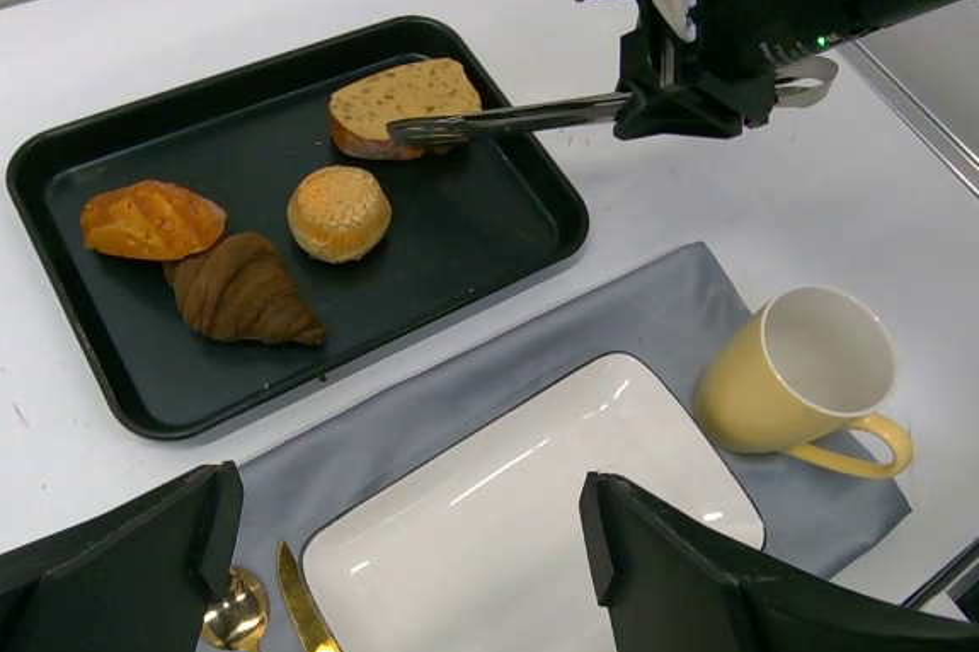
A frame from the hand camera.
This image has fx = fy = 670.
- In this image, is the white plate at (x=452, y=584) less than 40 centimeters from the tips of the fingers?
(A) Yes (B) No
- A
- Along the tool's pointing axis, how far past the tip is the yellow cup at (x=811, y=370)?
(A) 13 centimeters (B) 8 centimeters (C) 20 centimeters
- C
- Would the hand remain short of the tray at (x=489, y=217) following a 60 centimeters forward move along its axis?
(A) Yes (B) No
- B
- From the wrist camera view, how far is the bread at (x=431, y=85) from the fingertips?
(A) 42 centimeters (B) 160 centimeters (C) 82 centimeters (D) 22 centimeters
- A
- Does the end effector need a leftward or rightward shift to align with the yellow cup at (x=811, y=370)?
(A) right (B) left
- A
- How much do the fingers need to go left or right to get in line with the tray at (x=489, y=217)?
(A) 4 centimeters to the right (B) 4 centimeters to the left
- A
